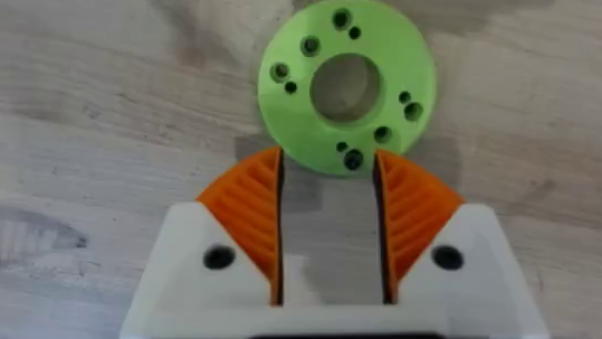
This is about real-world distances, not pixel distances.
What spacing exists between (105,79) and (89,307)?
14.3 centimetres

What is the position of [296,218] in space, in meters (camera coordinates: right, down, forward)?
(-0.002, 0.029, 0.243)

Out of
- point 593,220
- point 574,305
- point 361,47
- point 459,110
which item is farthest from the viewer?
point 574,305

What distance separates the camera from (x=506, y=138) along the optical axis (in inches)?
8.90

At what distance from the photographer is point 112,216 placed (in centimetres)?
24.3

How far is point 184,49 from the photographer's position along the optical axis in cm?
21.1

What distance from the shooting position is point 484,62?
0.212m

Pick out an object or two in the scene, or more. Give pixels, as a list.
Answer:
- green ring [346,84]

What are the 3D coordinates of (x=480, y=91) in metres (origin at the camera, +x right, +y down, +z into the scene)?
(0.099, -0.043, 0.217)

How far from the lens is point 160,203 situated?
24.0 centimetres

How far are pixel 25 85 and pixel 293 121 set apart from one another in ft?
0.462

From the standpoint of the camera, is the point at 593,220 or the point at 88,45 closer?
the point at 88,45

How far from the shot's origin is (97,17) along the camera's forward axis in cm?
20.7

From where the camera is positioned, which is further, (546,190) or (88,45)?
(546,190)

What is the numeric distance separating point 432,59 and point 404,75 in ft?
0.051

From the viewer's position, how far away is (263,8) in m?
0.205

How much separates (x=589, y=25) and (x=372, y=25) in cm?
12.0

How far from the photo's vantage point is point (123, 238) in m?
0.248
